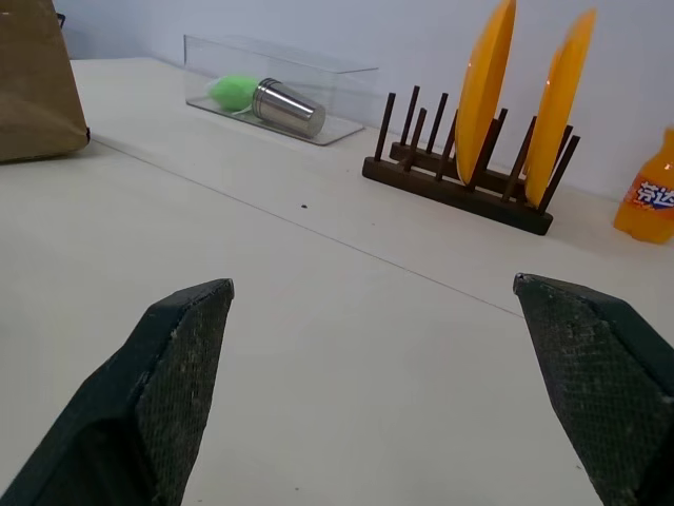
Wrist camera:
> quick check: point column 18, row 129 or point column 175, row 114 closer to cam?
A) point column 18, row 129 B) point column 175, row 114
A)
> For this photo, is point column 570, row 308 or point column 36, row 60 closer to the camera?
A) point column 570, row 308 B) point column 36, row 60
A)
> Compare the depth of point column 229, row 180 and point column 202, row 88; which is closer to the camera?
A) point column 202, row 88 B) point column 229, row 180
B)
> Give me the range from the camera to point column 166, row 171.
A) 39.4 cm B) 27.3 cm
A)
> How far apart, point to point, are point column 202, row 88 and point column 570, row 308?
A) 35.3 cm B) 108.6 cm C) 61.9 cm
C)
